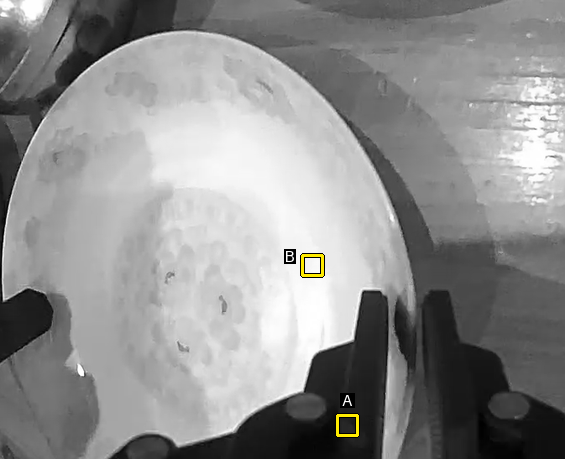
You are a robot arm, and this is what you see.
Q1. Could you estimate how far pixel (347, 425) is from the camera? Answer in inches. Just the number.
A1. 3.3

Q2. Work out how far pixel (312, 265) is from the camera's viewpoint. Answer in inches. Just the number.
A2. 6.1

